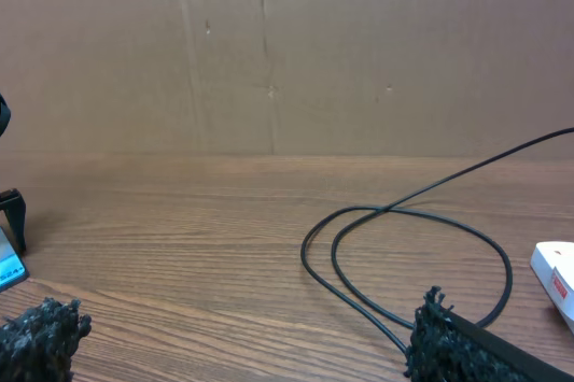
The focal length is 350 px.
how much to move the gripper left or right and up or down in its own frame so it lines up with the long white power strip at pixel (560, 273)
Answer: 9.4 inches to the right, 3.8 inches down.
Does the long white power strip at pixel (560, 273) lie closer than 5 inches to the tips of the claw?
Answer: No.
